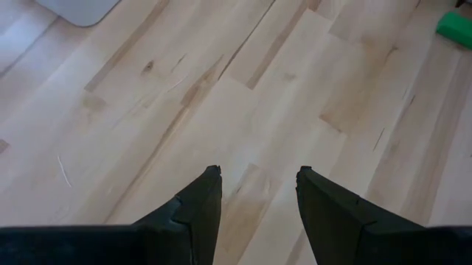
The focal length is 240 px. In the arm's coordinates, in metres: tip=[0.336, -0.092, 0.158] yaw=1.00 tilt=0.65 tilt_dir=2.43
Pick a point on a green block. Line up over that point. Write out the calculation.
Green block: at (456, 29)
Where the gripper would land: (232, 193)
Error right in the picture ≈ 0.308 m
Error up in the picture ≈ 0.222 m
Picture right, in the arm's axes = (cos(yaw), sin(yaw)) = (cos(1.00), sin(1.00)) = (0.540, 0.841)
Picture up, in the arm's axes = (-sin(yaw), cos(yaw)) = (-0.841, 0.540)
Move = error right × picture right + error up × picture up = 0.308 × (0.540, 0.841) + 0.222 × (-0.841, 0.540) = (-0.020, 0.379) m
Target = tip + move = (0.336, -0.092) + (-0.020, 0.379) = (0.316, 0.287) m
Distance to move = √((-0.020)² + 0.379²) = 0.380 m
Lined up before moving (within 0.02 m)? 0.380 ≥ 0.02, so no
